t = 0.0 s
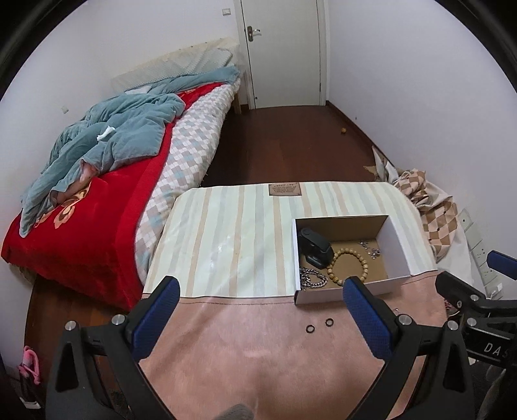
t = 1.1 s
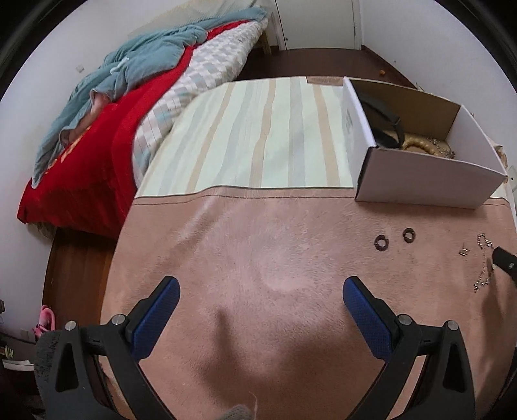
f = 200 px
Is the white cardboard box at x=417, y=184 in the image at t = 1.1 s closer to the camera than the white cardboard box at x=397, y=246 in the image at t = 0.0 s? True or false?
true
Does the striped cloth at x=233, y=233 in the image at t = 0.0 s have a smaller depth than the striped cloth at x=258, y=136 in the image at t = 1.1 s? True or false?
false
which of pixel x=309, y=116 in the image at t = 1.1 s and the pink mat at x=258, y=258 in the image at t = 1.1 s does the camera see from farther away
pixel x=309, y=116 in the image at t = 1.1 s
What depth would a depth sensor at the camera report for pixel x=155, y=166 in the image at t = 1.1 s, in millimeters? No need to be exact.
around 263 millimetres
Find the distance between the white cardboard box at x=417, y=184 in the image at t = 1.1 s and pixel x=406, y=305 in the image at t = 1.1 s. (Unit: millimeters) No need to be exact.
around 103 millimetres
